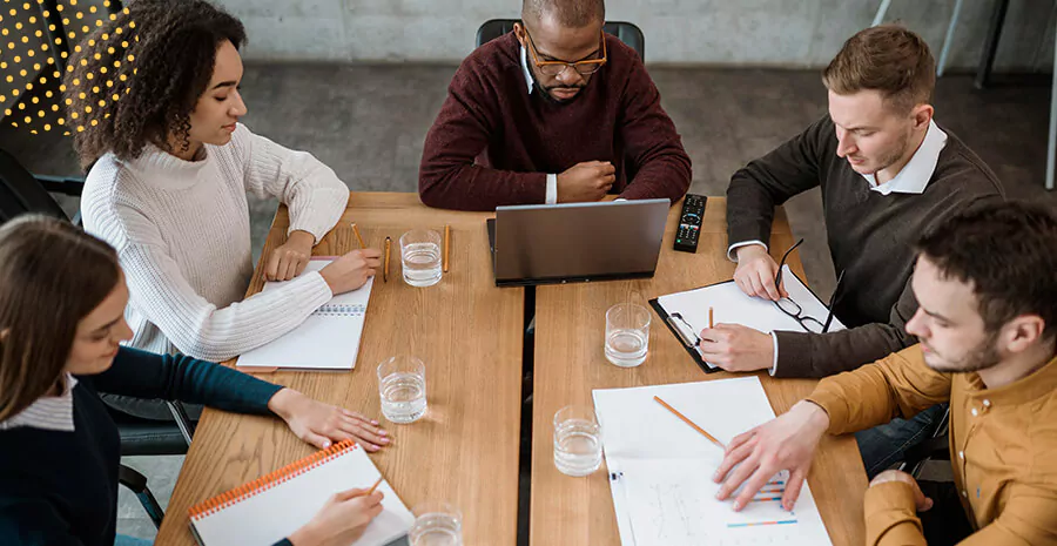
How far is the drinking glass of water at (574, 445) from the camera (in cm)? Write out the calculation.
Edge pixels: (577, 405), (577, 477)
Actual span across the line of sight ≈ 11.9 cm
Span in the image = 477 − 405 = 72 px
Focal length ≈ 860 px
Distance from the camera = focal length × actual span / span in the image = 860 × 11.9 / 72 = 142.1 cm
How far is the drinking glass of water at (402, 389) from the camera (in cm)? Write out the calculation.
Edge pixels: (402, 355), (402, 424)
Actual span across the line of sight ≈ 12.4 cm
Span in the image = 424 − 355 = 69 px
Distance from the camera = focal length × actual span / span in the image = 860 × 12.4 / 69 = 154.6 cm
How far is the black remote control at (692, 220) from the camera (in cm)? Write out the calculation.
Edge pixels: (697, 194), (684, 252)
Actual span across the line of sight ≈ 13.6 cm
Span in the image = √((697 − 684)² + (252 − 194)²) = 59 px
Distance from the camera = focal length × actual span / span in the image = 860 × 13.6 / 59 = 198.2 cm
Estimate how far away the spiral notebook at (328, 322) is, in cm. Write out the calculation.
Edge pixels: (332, 257), (249, 367)
Actual span across the line of sight ≈ 26.6 cm
Span in the image = √((332 − 249)² + (367 − 257)²) = 138 px
Distance from the camera = focal length × actual span / span in the image = 860 × 26.6 / 138 = 165.8 cm
